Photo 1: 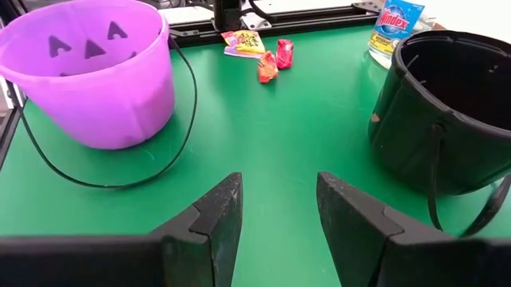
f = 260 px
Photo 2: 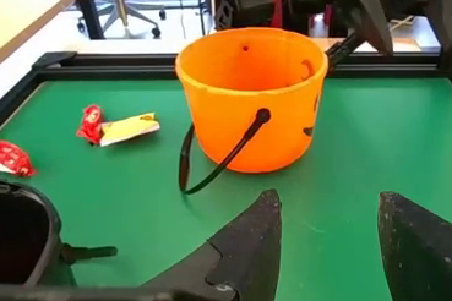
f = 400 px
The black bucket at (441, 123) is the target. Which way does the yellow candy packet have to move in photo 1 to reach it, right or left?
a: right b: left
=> a
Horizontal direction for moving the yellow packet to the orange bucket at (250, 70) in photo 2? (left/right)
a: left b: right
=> b
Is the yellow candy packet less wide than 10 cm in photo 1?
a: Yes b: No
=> a
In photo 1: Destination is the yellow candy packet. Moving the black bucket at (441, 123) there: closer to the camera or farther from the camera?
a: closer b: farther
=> b
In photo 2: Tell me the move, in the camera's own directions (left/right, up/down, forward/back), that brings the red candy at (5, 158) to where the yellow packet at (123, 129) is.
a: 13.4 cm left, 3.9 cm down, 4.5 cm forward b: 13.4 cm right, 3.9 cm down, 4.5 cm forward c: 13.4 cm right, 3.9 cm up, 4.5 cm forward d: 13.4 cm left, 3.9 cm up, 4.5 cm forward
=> c
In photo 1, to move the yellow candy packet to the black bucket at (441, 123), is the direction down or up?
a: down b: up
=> a
